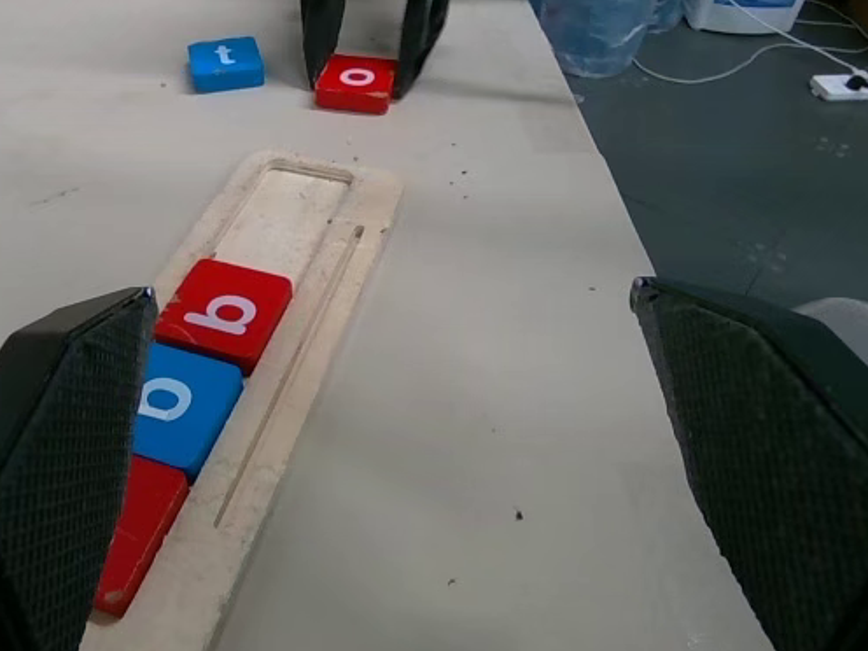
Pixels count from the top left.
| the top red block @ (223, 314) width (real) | 28 mm. |
